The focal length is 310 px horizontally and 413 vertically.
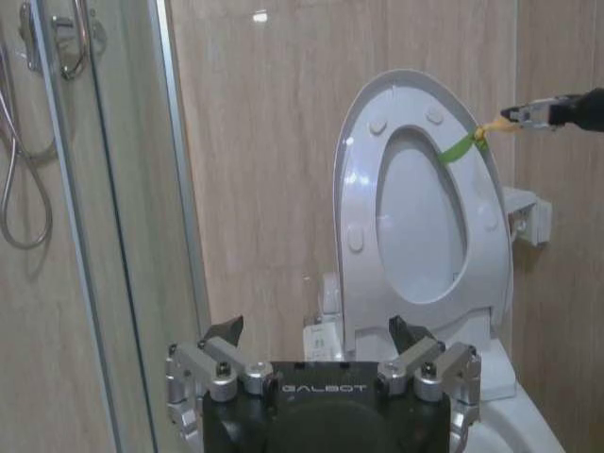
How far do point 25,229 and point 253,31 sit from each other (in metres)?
0.843

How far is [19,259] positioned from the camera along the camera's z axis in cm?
96.0

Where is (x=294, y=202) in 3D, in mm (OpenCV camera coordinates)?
(-29, -67, 989)

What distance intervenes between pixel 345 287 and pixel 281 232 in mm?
391

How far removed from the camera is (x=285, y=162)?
38.27 inches

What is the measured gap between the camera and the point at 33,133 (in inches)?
36.31

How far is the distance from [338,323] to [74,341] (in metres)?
0.882

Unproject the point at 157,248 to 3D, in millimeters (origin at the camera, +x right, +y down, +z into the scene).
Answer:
(-410, 39, 853)

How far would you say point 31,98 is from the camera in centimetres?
91.2

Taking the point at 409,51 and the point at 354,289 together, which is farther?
the point at 409,51

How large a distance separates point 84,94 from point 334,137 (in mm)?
741

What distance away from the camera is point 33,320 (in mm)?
983

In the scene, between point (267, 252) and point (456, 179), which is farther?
point (267, 252)

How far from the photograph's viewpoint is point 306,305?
1025mm

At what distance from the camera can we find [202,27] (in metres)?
0.909

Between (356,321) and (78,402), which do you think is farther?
(78,402)

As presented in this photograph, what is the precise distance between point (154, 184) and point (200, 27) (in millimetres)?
376

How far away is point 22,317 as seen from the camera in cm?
97.9

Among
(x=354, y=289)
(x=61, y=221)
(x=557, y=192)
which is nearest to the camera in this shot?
(x=354, y=289)

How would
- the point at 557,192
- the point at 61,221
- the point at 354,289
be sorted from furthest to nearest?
the point at 61,221, the point at 557,192, the point at 354,289

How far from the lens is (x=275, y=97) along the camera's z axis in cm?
94.4

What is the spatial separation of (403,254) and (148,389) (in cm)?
60.1

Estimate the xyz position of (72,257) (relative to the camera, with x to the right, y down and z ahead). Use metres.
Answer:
(-0.737, 0.065, 0.969)
